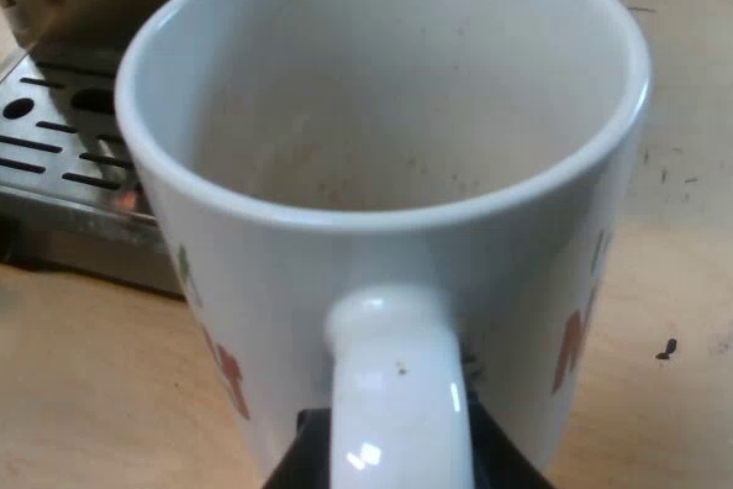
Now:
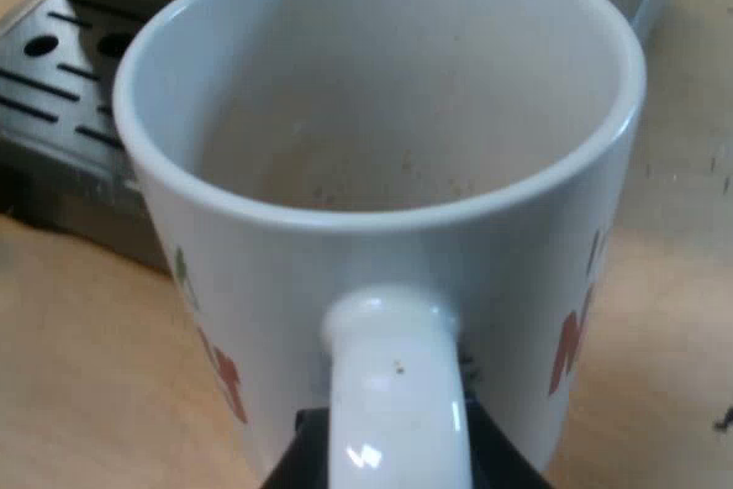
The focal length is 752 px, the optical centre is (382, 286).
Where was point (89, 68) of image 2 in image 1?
[67, 122]
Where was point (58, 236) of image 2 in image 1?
[53, 275]
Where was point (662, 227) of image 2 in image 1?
hidden
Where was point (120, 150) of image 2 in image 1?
[104, 188]
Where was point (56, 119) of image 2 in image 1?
[41, 169]
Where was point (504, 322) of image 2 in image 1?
moved
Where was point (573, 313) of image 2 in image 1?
moved
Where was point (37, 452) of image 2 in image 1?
[61, 462]
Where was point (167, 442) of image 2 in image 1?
[177, 437]
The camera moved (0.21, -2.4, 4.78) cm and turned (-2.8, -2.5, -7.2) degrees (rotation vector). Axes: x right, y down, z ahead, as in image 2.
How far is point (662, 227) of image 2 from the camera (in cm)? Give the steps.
Same point in image 1: hidden, so can't triangulate
Depth ≈ 37.2 cm
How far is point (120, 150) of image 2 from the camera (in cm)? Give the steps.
Same point in image 1: (104, 188)
Lens distortion: small
With the camera's turn undone = (104, 188) rotated by (2.8, 2.5, 7.2) degrees = (155, 120)
Shift in x = 155 - 120 = 35 px
Pixels from centre = 155 - 382 = -227 px
Depth = (focal length · move right - pixels from centre · move ahead) / shift = (752 · 0.21 - (-227) · 4.78) / 35 = (157.92 - (-1085.06)) / 35 = 1242.98 / 35 = 35.5 cm
